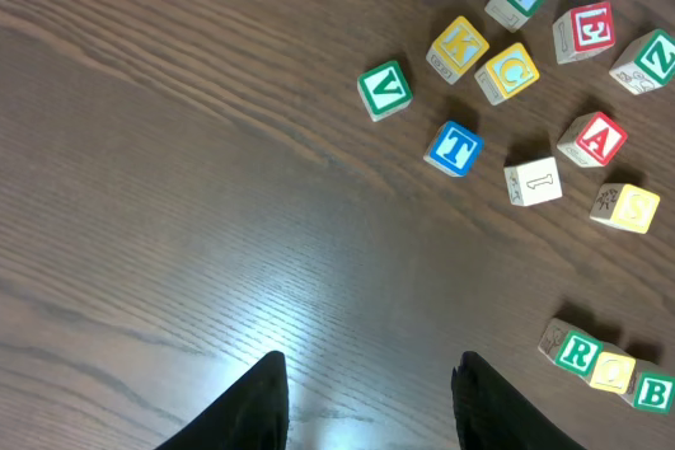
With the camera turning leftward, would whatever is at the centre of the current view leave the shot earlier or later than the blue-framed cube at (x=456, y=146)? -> Later.
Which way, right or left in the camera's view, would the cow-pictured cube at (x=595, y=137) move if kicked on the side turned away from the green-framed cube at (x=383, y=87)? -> Left.
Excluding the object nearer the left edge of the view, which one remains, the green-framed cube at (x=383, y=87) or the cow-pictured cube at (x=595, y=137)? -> The cow-pictured cube.
